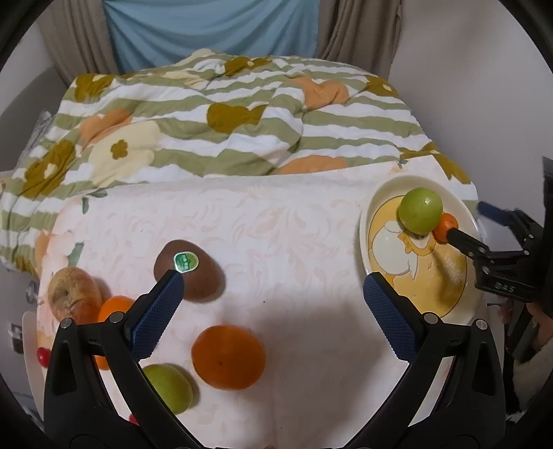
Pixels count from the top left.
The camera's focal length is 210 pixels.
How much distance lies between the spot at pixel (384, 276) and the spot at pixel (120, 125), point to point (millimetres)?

About 851mm.

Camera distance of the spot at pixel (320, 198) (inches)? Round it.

About 10in.

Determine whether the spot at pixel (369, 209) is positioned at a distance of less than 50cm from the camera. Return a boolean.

True

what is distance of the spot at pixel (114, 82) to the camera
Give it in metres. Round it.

About 0.56m.

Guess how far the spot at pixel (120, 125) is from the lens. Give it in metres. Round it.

About 0.57m.

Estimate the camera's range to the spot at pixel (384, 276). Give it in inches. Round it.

About 8in.

